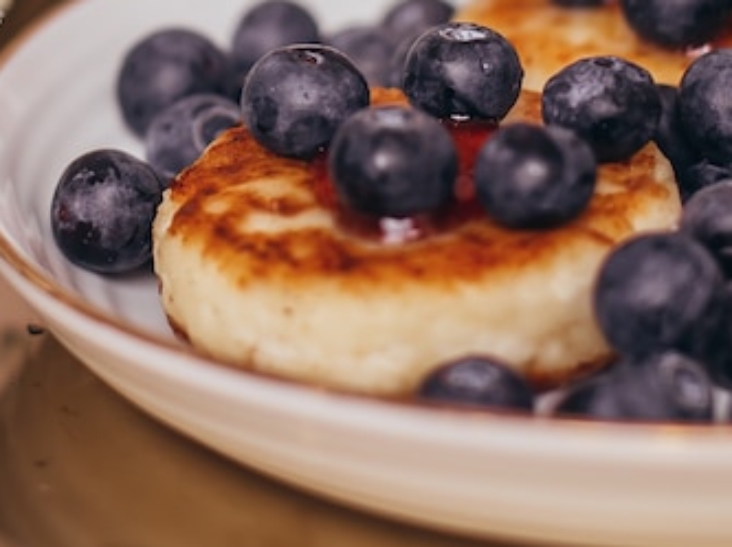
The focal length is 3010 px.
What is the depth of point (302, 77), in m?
0.393
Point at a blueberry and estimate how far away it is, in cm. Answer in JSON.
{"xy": [645, 392], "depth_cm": 35.0}
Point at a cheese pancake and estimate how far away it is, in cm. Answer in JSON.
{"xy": [392, 273], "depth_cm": 36.5}
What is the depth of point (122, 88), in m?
0.455
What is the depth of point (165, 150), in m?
0.442
